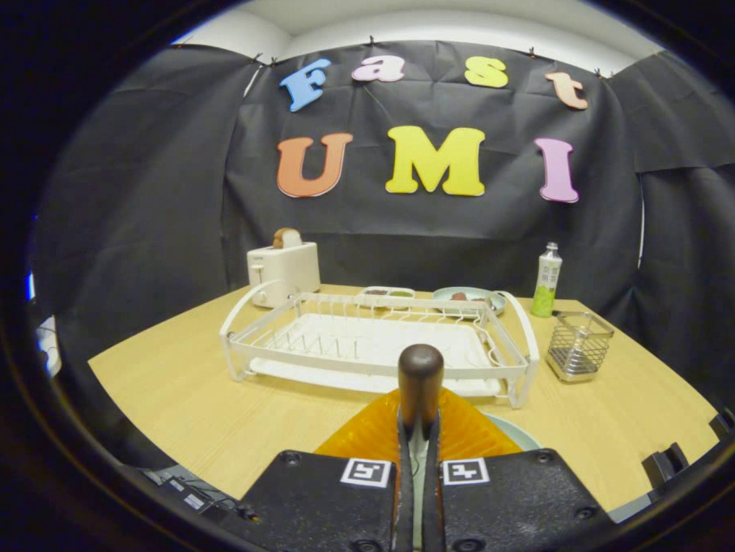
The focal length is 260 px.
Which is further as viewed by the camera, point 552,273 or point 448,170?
point 448,170

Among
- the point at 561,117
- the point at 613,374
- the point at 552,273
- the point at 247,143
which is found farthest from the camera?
the point at 247,143

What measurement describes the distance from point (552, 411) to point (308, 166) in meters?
1.081

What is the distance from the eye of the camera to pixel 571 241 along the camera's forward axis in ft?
2.449

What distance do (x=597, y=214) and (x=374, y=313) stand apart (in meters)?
0.943

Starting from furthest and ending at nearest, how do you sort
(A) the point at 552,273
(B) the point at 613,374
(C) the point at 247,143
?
(C) the point at 247,143 > (A) the point at 552,273 > (B) the point at 613,374

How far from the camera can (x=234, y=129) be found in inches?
35.14

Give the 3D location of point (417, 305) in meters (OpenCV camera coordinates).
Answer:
(0.097, 0.066, 0.505)

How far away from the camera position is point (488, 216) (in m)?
0.824

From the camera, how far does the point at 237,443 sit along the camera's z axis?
0.658ft

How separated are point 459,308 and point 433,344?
0.110 m

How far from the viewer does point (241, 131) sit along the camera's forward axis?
2.928ft

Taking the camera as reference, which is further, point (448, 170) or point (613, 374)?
point (448, 170)

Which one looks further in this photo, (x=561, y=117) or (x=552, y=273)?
(x=561, y=117)

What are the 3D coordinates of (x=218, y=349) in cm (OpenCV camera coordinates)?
(-29.2, 15.1, 41.8)

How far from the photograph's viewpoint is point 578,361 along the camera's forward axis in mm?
270

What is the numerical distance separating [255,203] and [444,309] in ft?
2.907

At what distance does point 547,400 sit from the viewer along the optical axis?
249mm

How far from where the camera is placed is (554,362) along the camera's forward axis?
0.321 m

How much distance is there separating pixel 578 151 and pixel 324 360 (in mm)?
1151

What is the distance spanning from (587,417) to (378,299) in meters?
0.443

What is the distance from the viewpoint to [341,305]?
65.4cm

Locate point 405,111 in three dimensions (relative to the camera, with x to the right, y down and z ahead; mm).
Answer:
(106, -731, 808)
